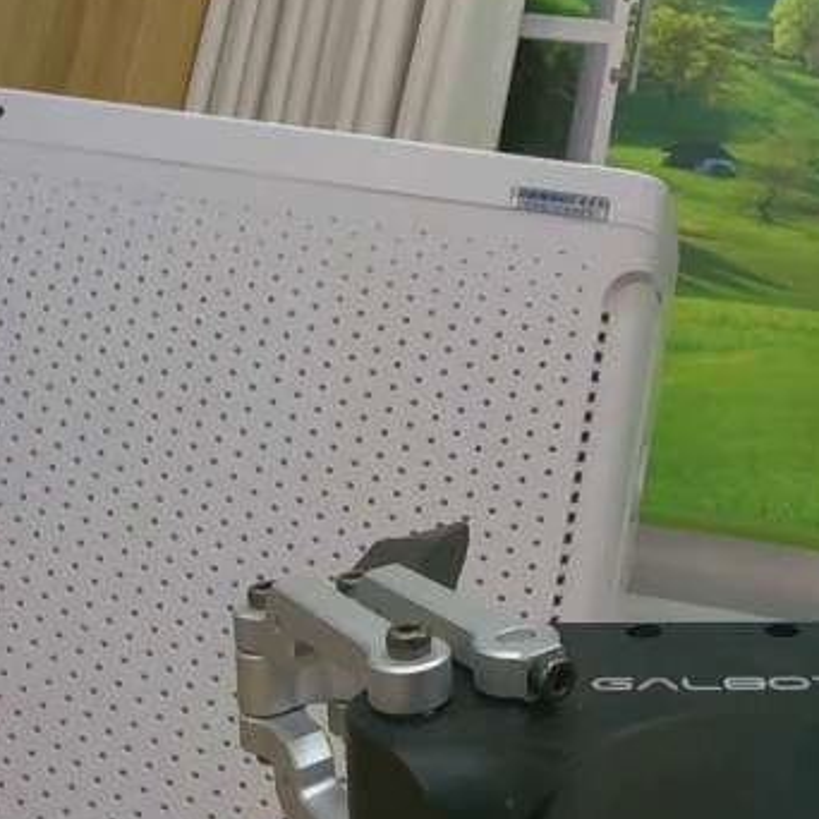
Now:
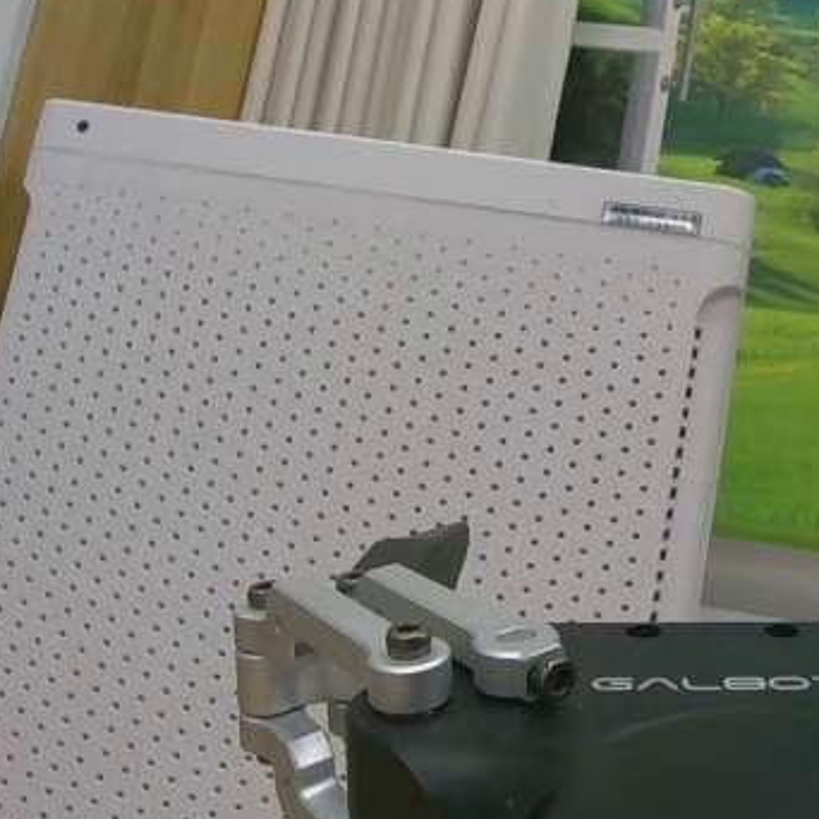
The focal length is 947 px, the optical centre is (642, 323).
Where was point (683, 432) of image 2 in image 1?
[589, 416]
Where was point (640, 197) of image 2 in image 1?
[550, 182]
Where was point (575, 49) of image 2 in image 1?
[525, 40]
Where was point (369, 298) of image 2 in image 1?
[281, 283]
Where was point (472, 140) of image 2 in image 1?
[416, 130]
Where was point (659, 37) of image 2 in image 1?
[608, 28]
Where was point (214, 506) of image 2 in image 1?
[124, 490]
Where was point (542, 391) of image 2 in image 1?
[449, 375]
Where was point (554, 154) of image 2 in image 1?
[503, 145]
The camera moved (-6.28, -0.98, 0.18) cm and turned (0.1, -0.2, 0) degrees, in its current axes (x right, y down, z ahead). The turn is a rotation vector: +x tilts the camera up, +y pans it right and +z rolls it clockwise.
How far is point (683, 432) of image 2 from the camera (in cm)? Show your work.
Match in image 1: (589, 416)
Lens distortion: small
With the camera's turn undone = (589, 416) rotated by (-0.1, 0.2, 0) degrees = (592, 418)
Shift in x = 592 - 683 = -91 px
Pixels from centre = 592 - 642 = -50 px
Depth = (focal length * move right - pixels from centre * move ahead) / shift = (947 * (-6.28) - (-50) * 0.18) / (-91) = (-5947.16 - (-9)) / (-91) = -5938.16 / (-91) = 65.3 cm
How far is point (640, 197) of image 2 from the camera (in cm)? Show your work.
Match in image 1: (550, 182)
Lens distortion: small
With the camera's turn undone = (550, 182) rotated by (-0.1, 0.2, 0) degrees = (553, 184)
Shift in x = 553 - 640 = -87 px
Pixels from centre = 553 - 642 = -89 px
Depth = (focal length * move right - pixels from centre * move ahead) / shift = (947 * (-6.28) - (-89) * 0.18) / (-87) = (-5947.16 - (-16.02)) / (-87) = -5931.14 / (-87) = 68.2 cm
